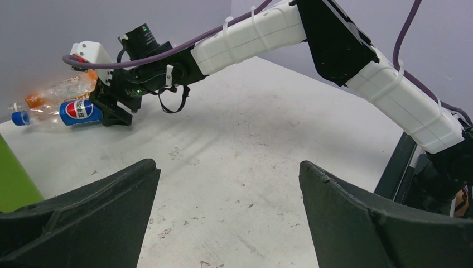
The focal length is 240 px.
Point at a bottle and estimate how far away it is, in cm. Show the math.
Position in the image: (49, 116)
Edge pixels: (55, 104), (58, 126)
Apparent size = √((58 - 55)² + (126 - 104)²) = 22 px
Actual size ≈ 5.3 cm
Depth = focal length × actual size / apparent size = 240 × 5.3 / 22 = 57.8 cm
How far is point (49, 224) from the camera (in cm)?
6.4
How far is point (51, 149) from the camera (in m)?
0.49
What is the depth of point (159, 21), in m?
0.72
